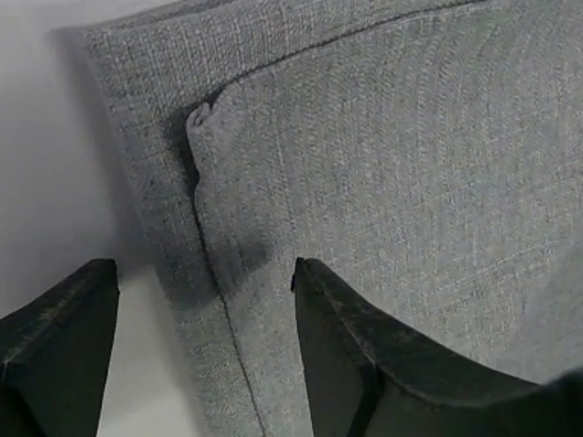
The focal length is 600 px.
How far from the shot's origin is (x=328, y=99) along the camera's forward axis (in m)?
0.153

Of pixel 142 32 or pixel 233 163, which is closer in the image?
pixel 142 32

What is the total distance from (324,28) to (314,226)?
0.055 metres

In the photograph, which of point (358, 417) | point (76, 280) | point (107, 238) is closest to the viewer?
point (358, 417)

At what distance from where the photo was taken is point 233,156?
0.147 metres

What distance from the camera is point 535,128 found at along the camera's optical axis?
195mm

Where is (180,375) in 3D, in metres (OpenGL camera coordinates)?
(-0.032, -0.045, -0.171)

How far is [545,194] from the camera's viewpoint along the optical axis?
0.697 feet

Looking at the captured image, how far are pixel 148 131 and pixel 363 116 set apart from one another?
2.31 inches

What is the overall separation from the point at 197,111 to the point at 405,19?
5.9 cm

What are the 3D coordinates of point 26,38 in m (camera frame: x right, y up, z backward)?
(-0.053, 0.036, -0.113)

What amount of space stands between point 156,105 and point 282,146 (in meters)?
0.036

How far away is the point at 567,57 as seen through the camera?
18.8 cm

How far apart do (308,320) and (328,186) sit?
5.3 centimetres

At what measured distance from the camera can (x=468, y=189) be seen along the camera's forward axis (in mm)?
193

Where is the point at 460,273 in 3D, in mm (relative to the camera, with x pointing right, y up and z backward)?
(57, -18, -209)

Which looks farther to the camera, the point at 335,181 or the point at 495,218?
the point at 495,218

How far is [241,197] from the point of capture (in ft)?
0.506

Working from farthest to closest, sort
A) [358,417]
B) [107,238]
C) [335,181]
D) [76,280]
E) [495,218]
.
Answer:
[495,218] > [335,181] > [107,238] > [76,280] > [358,417]

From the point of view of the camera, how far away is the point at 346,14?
0.145 m

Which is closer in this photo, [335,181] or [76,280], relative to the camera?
[76,280]

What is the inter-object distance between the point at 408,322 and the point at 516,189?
56mm

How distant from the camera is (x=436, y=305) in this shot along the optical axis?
21.1 centimetres
